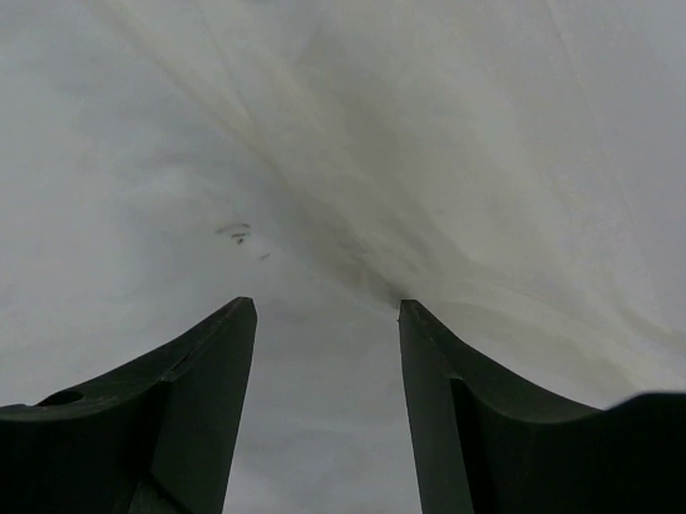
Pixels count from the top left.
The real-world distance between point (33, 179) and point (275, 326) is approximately 0.092 m.
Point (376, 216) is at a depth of 0.182 m.
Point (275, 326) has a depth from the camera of 0.185 m.
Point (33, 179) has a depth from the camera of 0.147 m.
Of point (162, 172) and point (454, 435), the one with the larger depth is point (162, 172).
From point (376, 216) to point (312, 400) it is 0.079 m.
